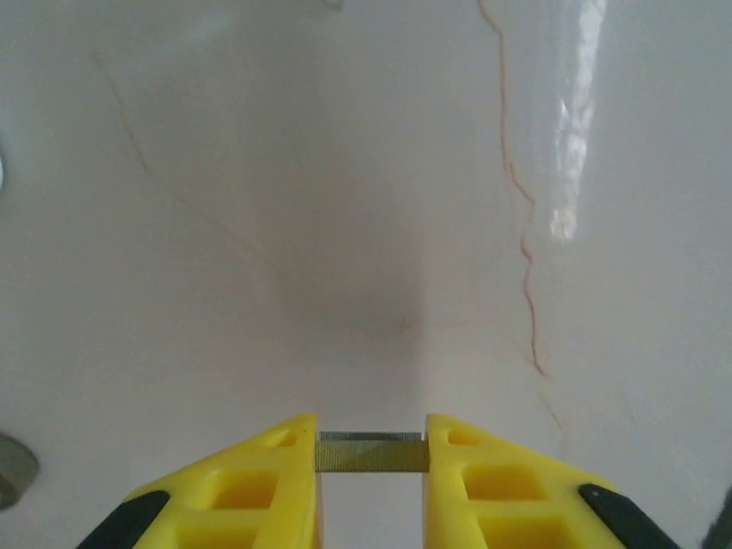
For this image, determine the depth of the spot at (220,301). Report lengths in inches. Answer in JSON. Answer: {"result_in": 4.0}
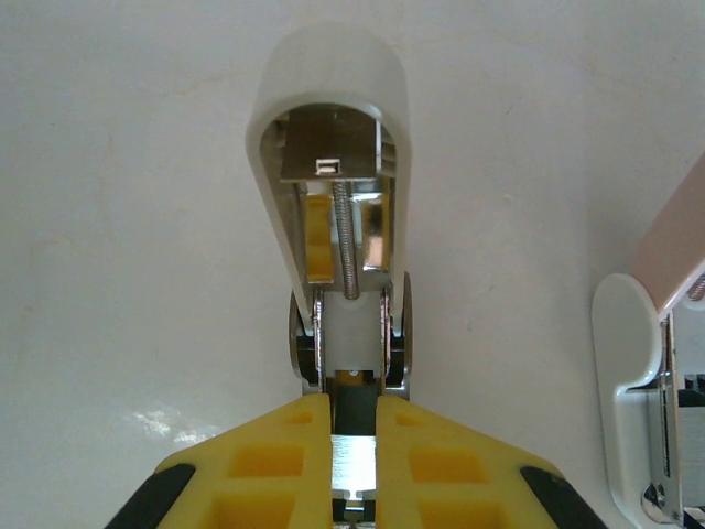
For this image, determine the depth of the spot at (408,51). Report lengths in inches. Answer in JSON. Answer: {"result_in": 4.8}
